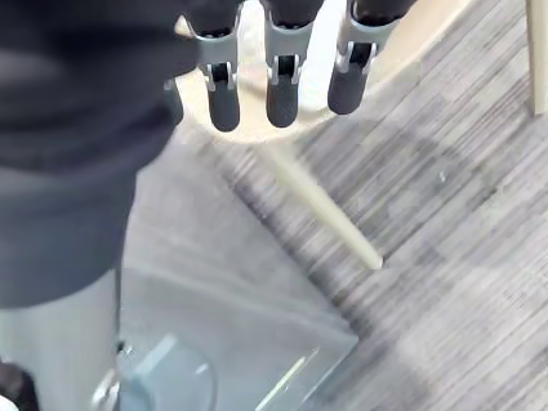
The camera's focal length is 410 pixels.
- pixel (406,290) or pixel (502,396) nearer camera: pixel (502,396)
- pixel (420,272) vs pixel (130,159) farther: pixel (420,272)
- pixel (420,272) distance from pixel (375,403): 208 millimetres
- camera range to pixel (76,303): 78 millimetres
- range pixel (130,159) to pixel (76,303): 35 millimetres
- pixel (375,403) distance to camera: 647 millimetres
